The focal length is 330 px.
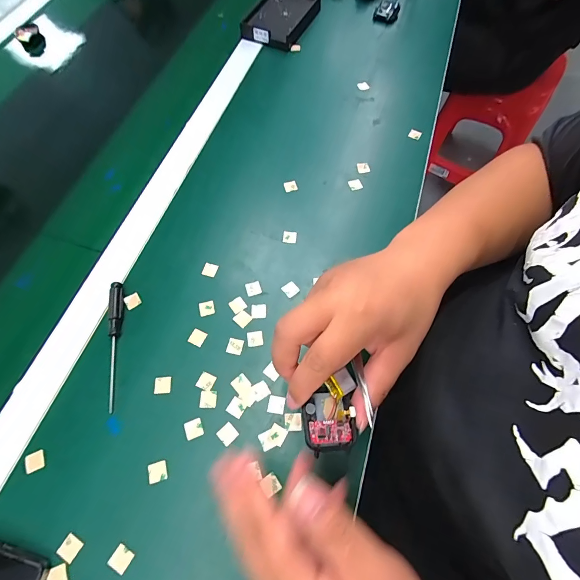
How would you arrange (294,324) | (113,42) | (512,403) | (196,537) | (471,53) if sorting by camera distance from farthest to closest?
1. (113,42)
2. (471,53)
3. (196,537)
4. (512,403)
5. (294,324)

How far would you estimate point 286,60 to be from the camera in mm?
537

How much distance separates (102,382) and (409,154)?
46.3cm

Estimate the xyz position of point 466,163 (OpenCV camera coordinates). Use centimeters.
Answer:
(76.6, -54.7, 144.5)

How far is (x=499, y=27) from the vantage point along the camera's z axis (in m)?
0.79

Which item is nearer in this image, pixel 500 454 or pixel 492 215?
pixel 500 454

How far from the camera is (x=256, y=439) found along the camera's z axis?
30.6 centimetres

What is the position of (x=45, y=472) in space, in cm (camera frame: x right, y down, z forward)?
(-21.9, 16.2, 29.7)

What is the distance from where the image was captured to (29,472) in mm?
295

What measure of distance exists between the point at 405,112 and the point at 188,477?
1.710 ft

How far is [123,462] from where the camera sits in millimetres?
302

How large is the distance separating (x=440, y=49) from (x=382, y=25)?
4.99 inches

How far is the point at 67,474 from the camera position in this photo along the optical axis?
0.976ft

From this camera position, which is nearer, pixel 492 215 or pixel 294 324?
pixel 294 324

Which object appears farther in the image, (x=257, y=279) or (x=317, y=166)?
(x=317, y=166)

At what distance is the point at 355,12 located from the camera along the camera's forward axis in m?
0.60

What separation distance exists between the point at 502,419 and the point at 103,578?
33.6cm

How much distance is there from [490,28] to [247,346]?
97.2 cm

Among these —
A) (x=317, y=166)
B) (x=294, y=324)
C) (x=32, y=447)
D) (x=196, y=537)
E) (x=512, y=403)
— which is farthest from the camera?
(x=317, y=166)

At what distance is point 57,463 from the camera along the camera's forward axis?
301 millimetres

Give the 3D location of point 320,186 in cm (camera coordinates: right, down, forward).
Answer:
(4.0, -13.4, 43.2)

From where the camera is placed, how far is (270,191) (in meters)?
0.42

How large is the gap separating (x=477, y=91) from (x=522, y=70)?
0.351 feet
